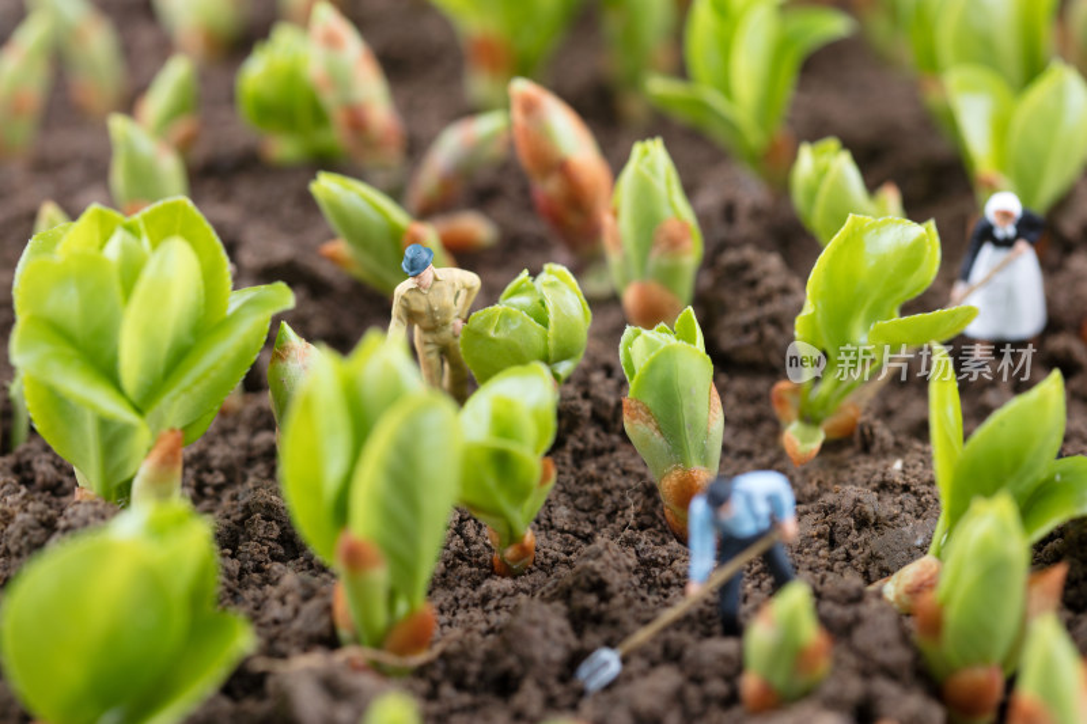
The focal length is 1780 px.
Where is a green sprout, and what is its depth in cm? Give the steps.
Position in the image: (374, 485)
Edge pixels: (360, 341), (390, 651)
Span in pixels = sqrt((390 - 360)**2 + (651 - 341)**2) = 311 px
Physical span ~ 2.7 cm
Distance from the camera = focal length * physical span / span in pixels = 1780 * 2.7 / 311 = 15.5 cm
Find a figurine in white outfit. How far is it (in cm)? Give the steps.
Position in the image: (1011, 281)
Edge pixels: (1002, 341), (1006, 192)
Span in pixels = sqrt((1006 - 1002)**2 + (341 - 192)**2) = 149 px
Physical span ~ 1.8 cm
Distance from the camera = focal length * physical span / span in pixels = 1780 * 1.8 / 149 = 21.5 cm
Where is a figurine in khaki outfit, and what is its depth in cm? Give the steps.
Position in the image: (435, 317)
Edge pixels: (420, 245), (458, 401)
Span in pixels = sqrt((458 - 420)**2 + (401 - 245)**2) = 161 px
Physical span ~ 1.7 cm
Distance from the camera = focal length * physical span / span in pixels = 1780 * 1.7 / 161 = 18.8 cm
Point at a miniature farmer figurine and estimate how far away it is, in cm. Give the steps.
Position in the image: (738, 533)
Edge pixels: (724, 633), (762, 470)
Span in pixels = sqrt((762 - 724)**2 + (633 - 470)**2) = 167 px
Physical span ~ 1.5 cm
Distance from the camera = focal length * physical span / span in pixels = 1780 * 1.5 / 167 = 16.0 cm
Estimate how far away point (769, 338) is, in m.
0.220
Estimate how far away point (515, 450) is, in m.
0.161
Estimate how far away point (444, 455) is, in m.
0.150
